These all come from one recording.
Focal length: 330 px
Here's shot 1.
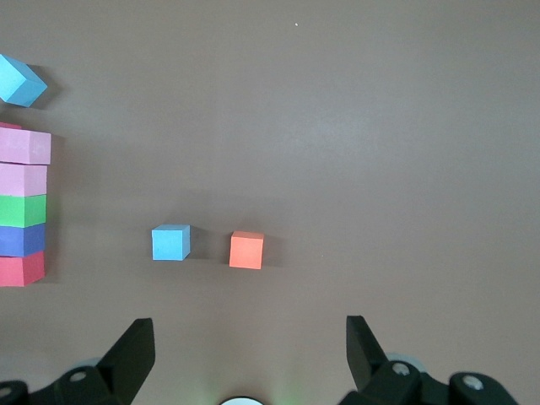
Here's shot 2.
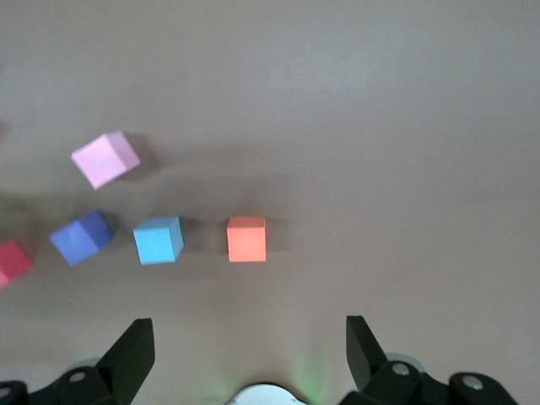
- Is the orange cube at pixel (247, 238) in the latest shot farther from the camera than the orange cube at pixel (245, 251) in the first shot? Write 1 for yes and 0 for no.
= 0
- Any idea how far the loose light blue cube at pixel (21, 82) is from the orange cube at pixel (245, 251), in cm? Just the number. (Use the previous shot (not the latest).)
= 51.7
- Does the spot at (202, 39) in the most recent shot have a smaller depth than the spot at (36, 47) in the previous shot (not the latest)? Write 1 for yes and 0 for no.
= 1
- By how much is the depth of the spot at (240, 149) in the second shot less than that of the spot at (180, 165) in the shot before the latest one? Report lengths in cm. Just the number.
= 11.7
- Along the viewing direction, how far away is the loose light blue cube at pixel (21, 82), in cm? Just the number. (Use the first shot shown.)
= 59.4
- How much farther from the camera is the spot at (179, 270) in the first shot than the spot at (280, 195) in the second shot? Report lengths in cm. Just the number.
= 11.8
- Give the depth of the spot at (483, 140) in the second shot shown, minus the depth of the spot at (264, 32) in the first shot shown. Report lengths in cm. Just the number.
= -8.9
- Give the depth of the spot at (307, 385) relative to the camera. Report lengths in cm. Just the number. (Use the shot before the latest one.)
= 72.7
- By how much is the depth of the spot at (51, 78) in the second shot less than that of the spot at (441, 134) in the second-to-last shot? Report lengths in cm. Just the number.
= 14.7
